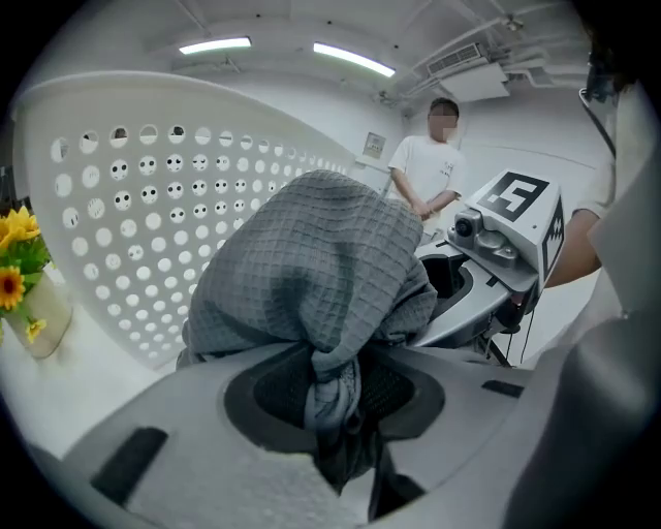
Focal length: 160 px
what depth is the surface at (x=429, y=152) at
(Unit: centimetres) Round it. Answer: 77 cm.
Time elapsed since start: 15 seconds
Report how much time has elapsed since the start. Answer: 15 seconds have elapsed since the start.
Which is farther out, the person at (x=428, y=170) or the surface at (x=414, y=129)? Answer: The surface at (x=414, y=129).
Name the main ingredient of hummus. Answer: Chickpeas
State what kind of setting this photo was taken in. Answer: It was taken indoors, in a room with white walls.
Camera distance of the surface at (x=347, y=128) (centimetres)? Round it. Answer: 303 cm.
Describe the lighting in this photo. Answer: Bright overhead tube lights
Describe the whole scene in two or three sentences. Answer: A gripper is holding a bunched-up grey cloth with a grid texture beside a white plastic basket full of round holes. Another gripper device with black-and-white markers is to the right, and a person in a white T-shirt stands in the background. Yellow flowers in a pale pot are at the left edge.
